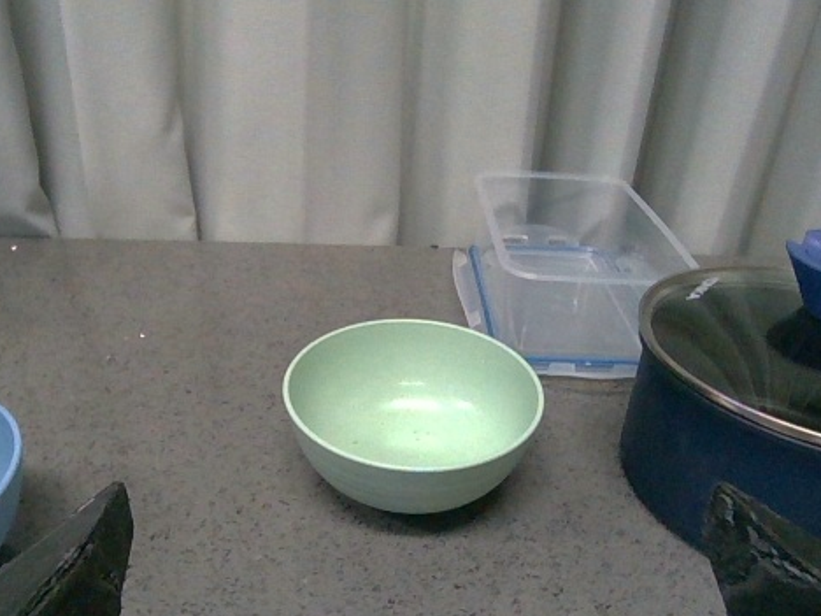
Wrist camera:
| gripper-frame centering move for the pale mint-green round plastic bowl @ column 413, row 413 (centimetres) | right: 3.2, down: 18.4 |
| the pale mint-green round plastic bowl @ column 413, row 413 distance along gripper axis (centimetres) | 27.8 |
